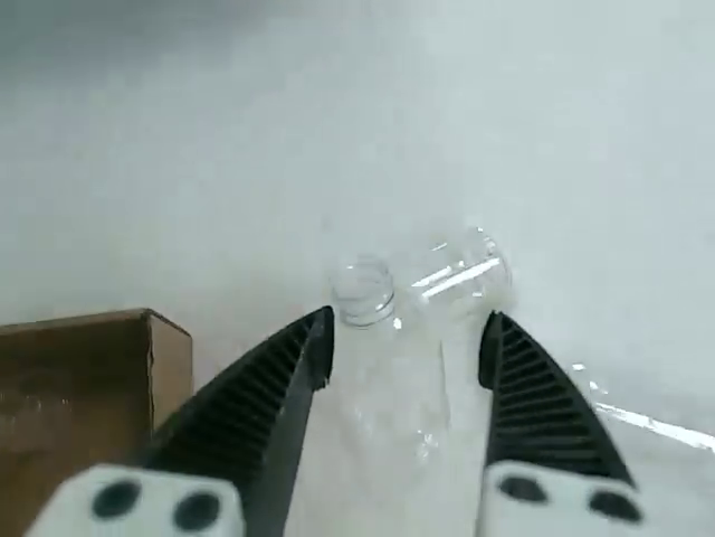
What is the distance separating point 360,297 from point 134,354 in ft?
0.35

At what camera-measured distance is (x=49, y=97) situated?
29.4 centimetres

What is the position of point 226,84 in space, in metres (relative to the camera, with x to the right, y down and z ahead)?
(-0.082, -0.106, 0.291)

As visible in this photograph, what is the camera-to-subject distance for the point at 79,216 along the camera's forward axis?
269 mm

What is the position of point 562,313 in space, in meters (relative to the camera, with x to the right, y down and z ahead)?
(0.092, 0.021, 0.239)

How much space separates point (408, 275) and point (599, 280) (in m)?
0.09

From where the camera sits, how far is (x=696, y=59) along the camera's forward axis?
0.919 ft

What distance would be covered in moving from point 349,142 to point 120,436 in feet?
0.60

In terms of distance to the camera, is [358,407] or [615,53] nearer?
[358,407]

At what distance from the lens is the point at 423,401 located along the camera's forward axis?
0.23 m

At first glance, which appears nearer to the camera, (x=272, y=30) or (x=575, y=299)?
(x=575, y=299)

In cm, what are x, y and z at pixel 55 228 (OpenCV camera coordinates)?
(-16.6, -2.1, 26.7)

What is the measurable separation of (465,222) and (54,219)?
0.22 meters

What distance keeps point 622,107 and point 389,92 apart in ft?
0.41

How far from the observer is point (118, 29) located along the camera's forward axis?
30.7 cm

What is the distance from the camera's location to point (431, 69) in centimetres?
28.6

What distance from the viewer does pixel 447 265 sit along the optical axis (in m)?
0.25

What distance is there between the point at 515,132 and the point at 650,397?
0.15 metres

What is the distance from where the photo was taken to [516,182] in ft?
0.86

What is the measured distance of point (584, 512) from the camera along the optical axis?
7.1 cm

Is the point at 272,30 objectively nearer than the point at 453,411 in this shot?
No
